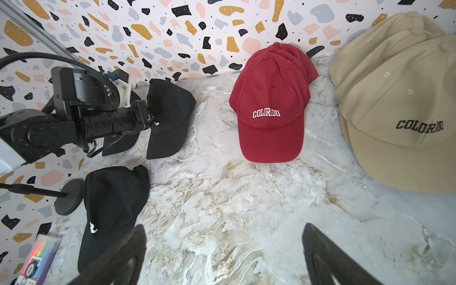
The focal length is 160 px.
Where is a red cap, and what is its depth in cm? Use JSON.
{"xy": [269, 97], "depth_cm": 37.0}
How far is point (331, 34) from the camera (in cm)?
42.6
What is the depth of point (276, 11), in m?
0.41
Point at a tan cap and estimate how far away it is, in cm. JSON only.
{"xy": [398, 109], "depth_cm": 29.0}
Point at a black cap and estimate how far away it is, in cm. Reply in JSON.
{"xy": [171, 103], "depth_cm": 48.6}
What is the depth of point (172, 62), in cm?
61.3
